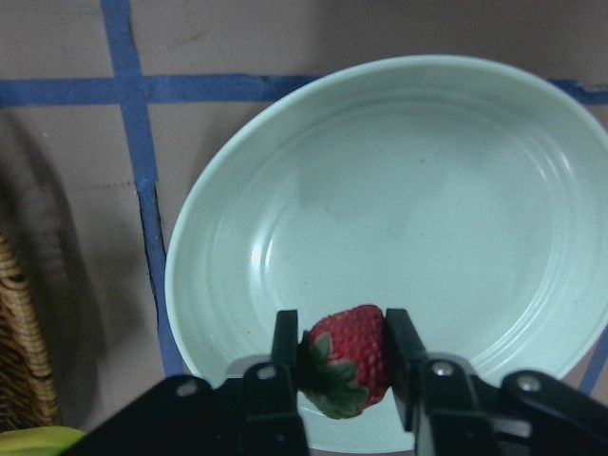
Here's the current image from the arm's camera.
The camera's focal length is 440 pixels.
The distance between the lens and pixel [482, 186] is 189 millimeters.
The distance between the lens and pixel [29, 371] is 179 millimeters.
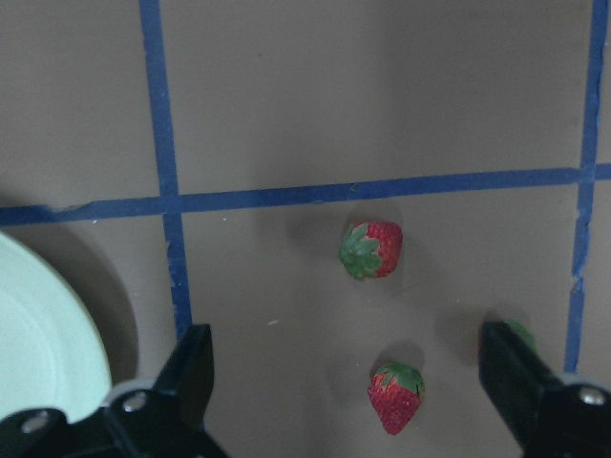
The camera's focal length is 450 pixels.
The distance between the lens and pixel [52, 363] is 245 millimeters.
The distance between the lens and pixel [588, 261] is 273 millimeters.
